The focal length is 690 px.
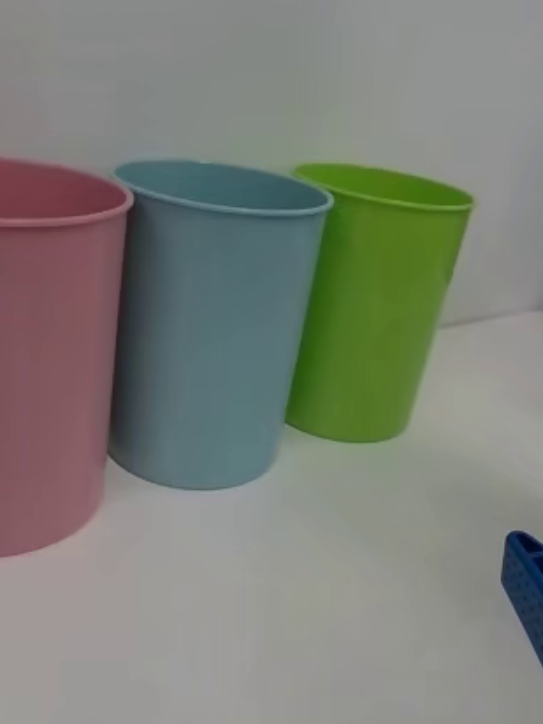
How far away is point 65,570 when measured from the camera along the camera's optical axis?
0.432m

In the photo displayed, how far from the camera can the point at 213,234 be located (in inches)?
17.64

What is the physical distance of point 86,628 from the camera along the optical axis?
0.393 metres

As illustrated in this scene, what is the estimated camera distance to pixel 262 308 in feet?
1.589

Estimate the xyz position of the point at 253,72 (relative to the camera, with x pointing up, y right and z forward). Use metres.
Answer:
(0.252, -0.016, 0.602)

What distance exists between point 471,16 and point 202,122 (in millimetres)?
347

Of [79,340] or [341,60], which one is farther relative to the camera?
[341,60]

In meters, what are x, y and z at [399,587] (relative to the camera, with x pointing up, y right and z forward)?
(-0.152, 0.086, 0.465)

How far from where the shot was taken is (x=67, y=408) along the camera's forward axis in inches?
16.52

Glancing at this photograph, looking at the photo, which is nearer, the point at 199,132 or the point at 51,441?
the point at 51,441

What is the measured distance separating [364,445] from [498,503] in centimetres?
12.7

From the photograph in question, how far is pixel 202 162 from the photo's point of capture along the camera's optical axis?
58.1cm

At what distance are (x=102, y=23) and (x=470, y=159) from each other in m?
0.489

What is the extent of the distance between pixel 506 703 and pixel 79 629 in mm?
247

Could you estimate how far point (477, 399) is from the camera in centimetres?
75.9

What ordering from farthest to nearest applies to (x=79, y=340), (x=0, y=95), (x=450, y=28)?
(x=450, y=28) → (x=0, y=95) → (x=79, y=340)

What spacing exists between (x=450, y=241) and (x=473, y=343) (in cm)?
35.1

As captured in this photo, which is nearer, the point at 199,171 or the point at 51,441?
the point at 51,441

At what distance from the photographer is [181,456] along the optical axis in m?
0.521

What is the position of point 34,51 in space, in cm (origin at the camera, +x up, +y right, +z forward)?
(22.1, -16.9, 48.6)

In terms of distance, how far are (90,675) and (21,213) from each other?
31.2cm

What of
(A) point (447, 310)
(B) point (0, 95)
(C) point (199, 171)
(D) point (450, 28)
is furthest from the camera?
(A) point (447, 310)

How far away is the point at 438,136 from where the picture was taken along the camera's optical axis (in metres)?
0.780
